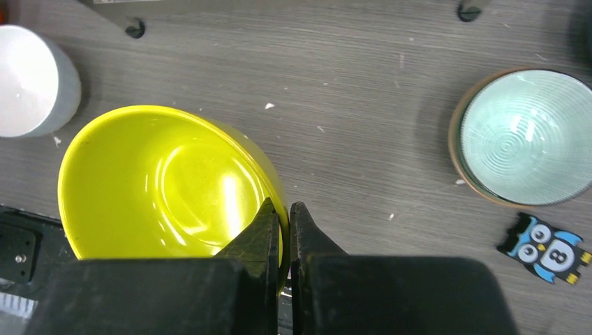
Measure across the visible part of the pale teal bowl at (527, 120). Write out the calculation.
True span ~ 11.1 cm
Opposite edges: (526, 70), (526, 204)
Span in pixels = 204 - 70 = 134 px
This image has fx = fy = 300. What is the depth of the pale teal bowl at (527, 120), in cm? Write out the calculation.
Distance = focal length * true span / span in pixels = 300 * 11.1 / 134 = 24.9 cm
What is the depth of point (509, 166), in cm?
28.4
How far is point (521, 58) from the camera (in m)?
0.310
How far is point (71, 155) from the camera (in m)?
0.131
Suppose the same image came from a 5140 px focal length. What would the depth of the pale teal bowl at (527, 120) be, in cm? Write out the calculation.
Distance = focal length * true span / span in pixels = 5140 * 11.1 / 134 = 425.8 cm
